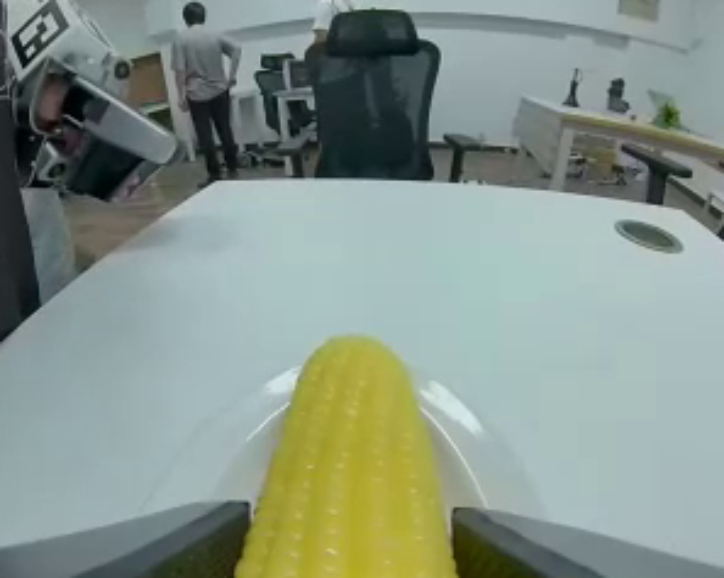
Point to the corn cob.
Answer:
(347, 501)

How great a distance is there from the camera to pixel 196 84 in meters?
2.839

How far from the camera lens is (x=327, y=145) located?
144.4 centimetres

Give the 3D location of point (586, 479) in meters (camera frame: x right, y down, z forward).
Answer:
(0.087, 0.071, 0.119)

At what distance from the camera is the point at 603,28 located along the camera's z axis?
3.037 meters

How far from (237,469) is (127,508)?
0.157 ft

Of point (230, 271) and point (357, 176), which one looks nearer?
point (230, 271)

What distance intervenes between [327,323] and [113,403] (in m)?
0.122

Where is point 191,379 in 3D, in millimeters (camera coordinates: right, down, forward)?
(-86, 44, 171)

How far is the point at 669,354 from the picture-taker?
0.175 metres

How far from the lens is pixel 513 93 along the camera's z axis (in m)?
3.624

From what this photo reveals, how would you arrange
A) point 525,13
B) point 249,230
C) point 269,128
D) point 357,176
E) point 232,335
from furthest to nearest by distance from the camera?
point 269,128
point 525,13
point 357,176
point 249,230
point 232,335

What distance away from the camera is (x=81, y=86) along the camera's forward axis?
0.730 feet

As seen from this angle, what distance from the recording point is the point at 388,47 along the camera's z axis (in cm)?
129.1

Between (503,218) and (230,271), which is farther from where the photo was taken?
(503,218)

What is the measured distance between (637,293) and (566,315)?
0.073 metres

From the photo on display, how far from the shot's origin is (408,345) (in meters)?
0.191

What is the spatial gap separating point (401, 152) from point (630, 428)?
146.0 cm
